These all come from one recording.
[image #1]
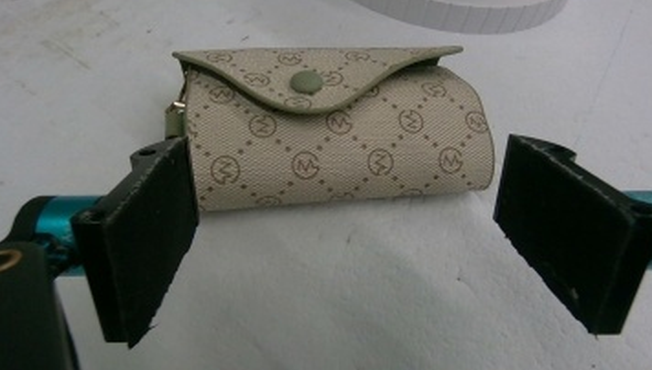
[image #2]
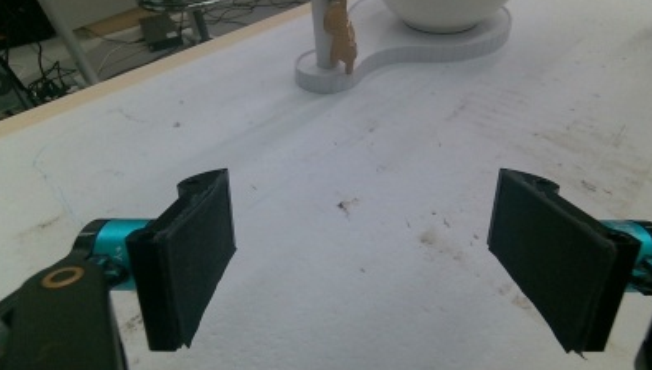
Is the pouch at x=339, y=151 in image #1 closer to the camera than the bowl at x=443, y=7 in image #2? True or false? True.
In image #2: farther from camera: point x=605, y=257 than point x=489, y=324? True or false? False.
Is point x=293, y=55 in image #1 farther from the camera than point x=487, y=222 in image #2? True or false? False.
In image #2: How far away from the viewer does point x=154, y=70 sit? 0.367 metres.
